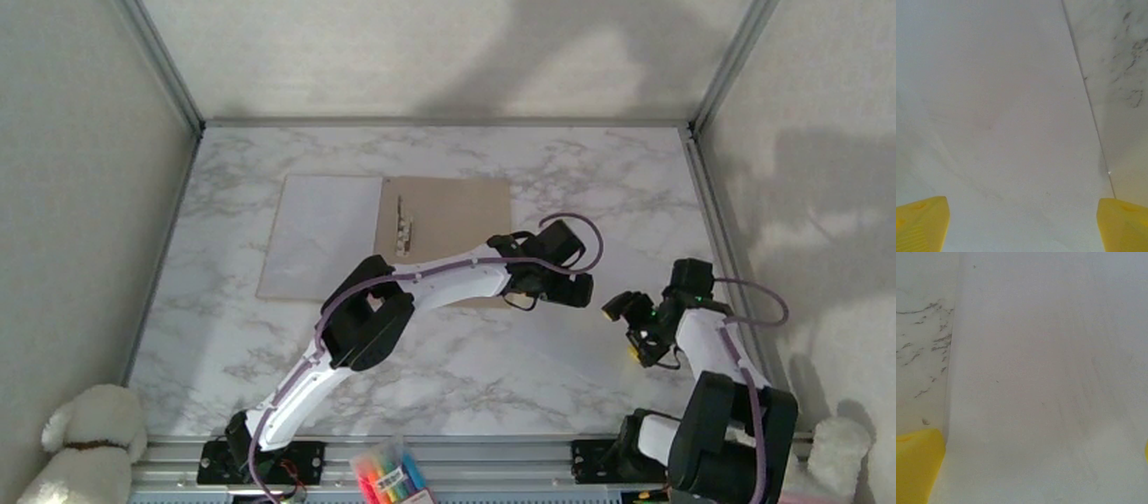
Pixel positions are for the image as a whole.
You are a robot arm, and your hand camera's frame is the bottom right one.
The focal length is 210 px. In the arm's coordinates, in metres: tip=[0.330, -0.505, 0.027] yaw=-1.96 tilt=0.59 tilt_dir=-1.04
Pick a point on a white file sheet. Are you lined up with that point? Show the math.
White file sheet: at (1058, 357)
Going straight down, the gripper lands at: (1035, 433)
Gap right in the image ≈ 0.012 m
Gap up in the image ≈ 0.039 m
Image right, in the arm's axes = (cos(yaw), sin(yaw)) = (cos(-1.96), sin(-1.96)) = (-0.379, -0.925)
Image up, in the arm's axes = (-sin(yaw), cos(yaw)) = (0.925, -0.379)
Move = gap right × image right + gap up × image up = 0.012 × (-0.379, -0.925) + 0.039 × (0.925, -0.379) = (0.032, -0.026) m
Goal = tip + move = (0.330, -0.505) + (0.032, -0.026) = (0.362, -0.531) m
Distance to move = √(0.032² + (-0.026)²) = 0.041 m
Lined up (within 0.02 m)? 0.041 ≥ 0.02, so no
